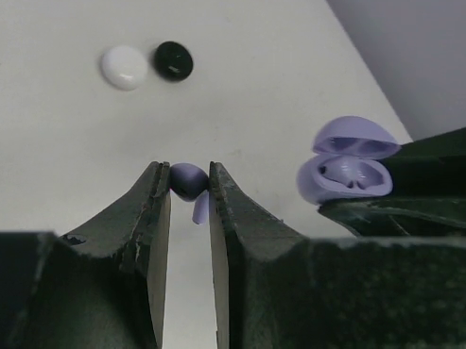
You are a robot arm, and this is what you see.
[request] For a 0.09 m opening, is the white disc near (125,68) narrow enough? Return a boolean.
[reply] true
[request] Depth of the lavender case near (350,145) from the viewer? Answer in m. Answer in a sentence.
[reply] The lavender case near (350,145) sits about 0.188 m away.
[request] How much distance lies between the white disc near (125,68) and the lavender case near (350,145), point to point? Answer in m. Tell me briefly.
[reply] About 0.255 m, straight-line.
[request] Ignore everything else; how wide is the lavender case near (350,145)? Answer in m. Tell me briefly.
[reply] Close to 0.052 m.
